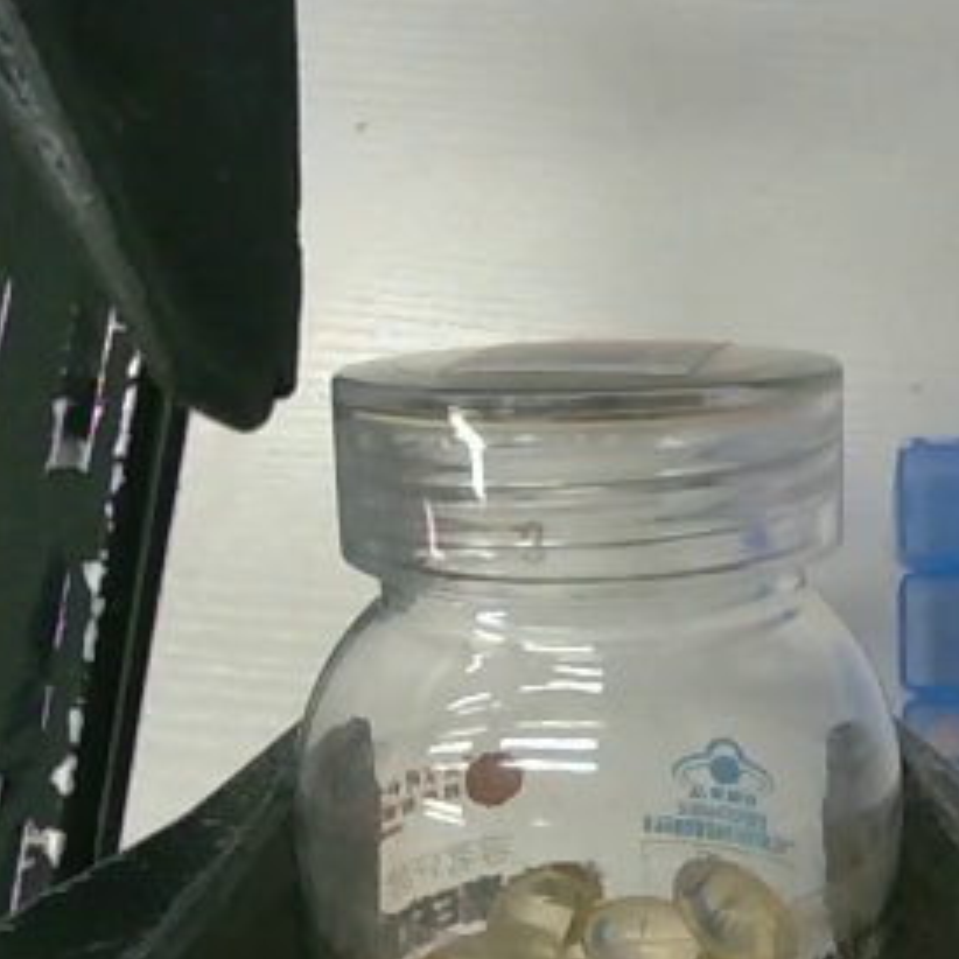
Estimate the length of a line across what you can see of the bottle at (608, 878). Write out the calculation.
Physical size ≈ 4.7 cm
Endpoints: (302, 878), (890, 878)
Apparent size = 890 - 302 = 588 px
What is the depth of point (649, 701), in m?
0.096
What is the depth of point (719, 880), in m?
0.097
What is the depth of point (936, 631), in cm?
29.6
